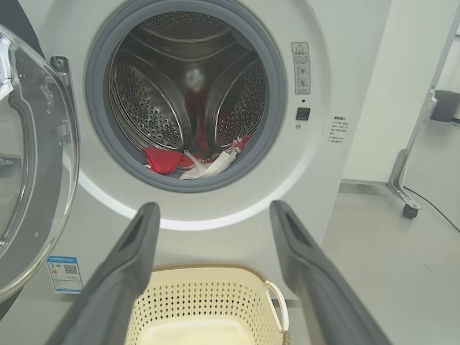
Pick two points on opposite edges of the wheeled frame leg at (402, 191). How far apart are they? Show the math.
Real span ≈ 24.4 cm
Edge pixels: (396, 161), (408, 218)
Span in the image = √((408 - 396)² + (218 - 161)²) = 58 px
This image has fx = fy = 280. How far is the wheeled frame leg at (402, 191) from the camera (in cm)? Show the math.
Depth = focal length · real span / span in the image = 280 · 24.4 / 58 = 117.8 cm
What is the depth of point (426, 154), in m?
1.871
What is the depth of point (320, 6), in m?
0.394
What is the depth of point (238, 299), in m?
0.609
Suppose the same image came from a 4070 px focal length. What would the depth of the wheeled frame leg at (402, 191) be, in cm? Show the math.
Depth = focal length · real span / span in the image = 4070 · 24.4 / 58 = 1712.2 cm
